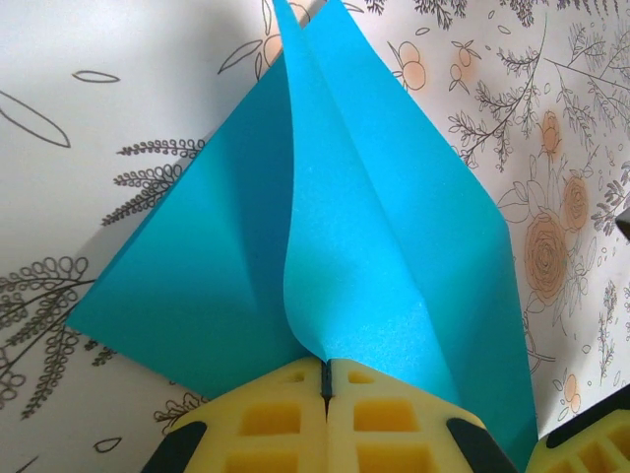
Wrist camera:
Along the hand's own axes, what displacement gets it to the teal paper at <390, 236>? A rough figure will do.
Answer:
2 centimeters right, 3 centimeters up, 2 centimeters forward
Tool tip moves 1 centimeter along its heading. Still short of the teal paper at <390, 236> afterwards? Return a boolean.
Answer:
true
